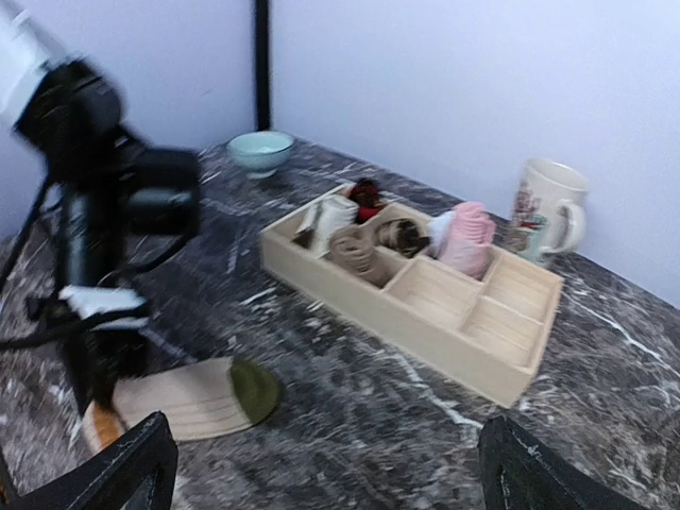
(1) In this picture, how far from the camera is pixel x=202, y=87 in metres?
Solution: 0.707
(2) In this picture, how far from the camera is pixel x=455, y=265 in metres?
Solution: 0.354
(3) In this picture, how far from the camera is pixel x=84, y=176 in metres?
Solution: 0.215
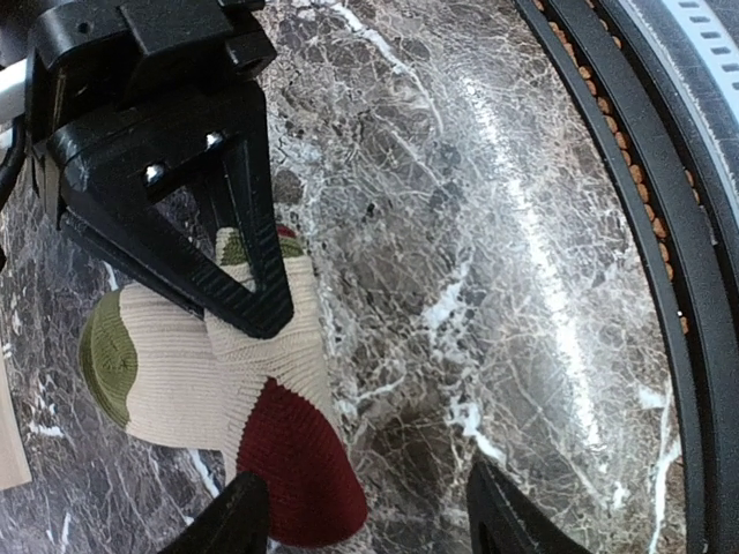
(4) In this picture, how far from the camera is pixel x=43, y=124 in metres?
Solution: 0.078
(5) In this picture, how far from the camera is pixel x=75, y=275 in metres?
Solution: 0.177
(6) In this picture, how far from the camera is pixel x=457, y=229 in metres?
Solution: 0.143
